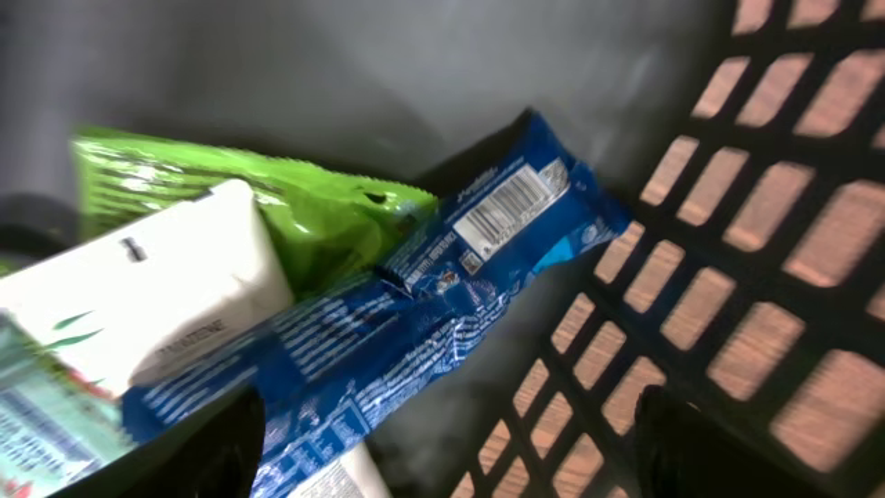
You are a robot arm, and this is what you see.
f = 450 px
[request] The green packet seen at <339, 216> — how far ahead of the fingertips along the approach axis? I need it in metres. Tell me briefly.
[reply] It's 0.084 m.
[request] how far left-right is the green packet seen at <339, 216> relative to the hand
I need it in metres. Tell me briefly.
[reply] About 0.038 m left.
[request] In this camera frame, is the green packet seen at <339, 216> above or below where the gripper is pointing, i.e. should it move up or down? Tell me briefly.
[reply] The gripper should go up.
